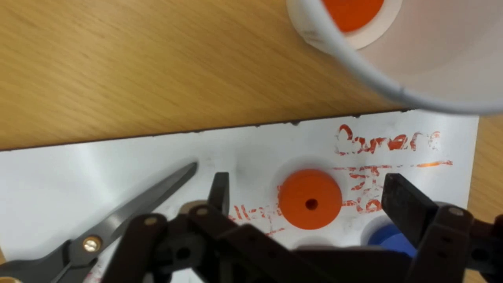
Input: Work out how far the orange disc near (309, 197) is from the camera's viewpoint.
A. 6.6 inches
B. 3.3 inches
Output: A. 6.6 inches
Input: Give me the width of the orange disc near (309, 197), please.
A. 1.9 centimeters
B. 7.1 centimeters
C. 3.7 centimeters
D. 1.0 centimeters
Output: C. 3.7 centimeters
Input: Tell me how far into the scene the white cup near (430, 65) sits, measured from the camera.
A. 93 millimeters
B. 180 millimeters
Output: A. 93 millimeters
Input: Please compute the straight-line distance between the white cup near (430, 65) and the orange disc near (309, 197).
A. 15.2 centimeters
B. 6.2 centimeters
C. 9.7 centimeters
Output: C. 9.7 centimeters
